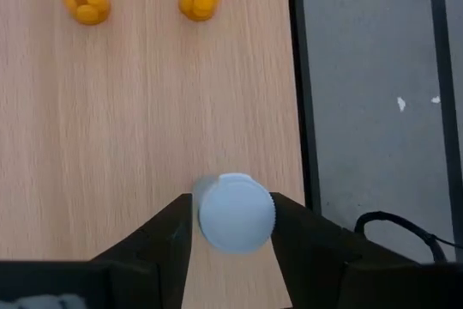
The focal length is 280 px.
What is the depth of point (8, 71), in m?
0.14
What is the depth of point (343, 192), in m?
1.09
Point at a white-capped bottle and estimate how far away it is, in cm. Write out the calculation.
Pixel: (237, 213)
Endpoints: (230, 173), (239, 254)
Size in pixels = sqrt((239 - 230)^2 + (254 - 173)^2) = 81 px
Physical size: about 2.9 cm
Depth = focal length * physical size / size in pixels = 280 * 2.9 / 81 = 10.0 cm
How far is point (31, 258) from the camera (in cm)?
13.7
